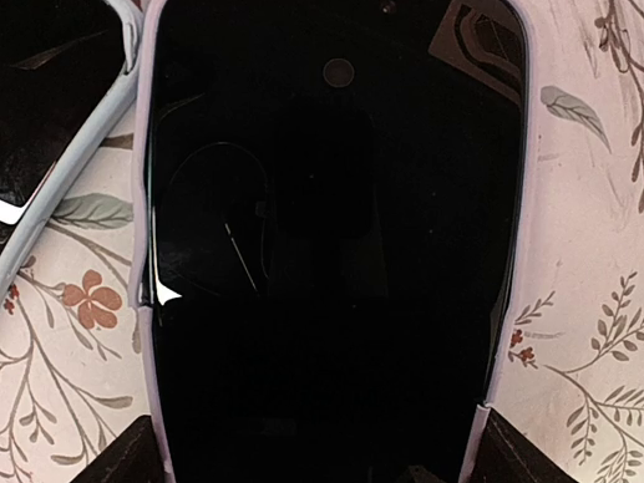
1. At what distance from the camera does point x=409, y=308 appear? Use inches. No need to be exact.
Point x=409, y=308 sits about 3 in away.
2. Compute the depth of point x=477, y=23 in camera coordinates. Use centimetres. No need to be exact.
I'd estimate 8 cm.
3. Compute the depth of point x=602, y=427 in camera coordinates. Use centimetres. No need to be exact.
Estimated at 10 cm.
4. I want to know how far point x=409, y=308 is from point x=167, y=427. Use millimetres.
~63 mm
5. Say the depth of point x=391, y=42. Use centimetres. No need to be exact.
Maybe 8 cm.
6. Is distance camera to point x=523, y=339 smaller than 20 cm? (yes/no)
yes
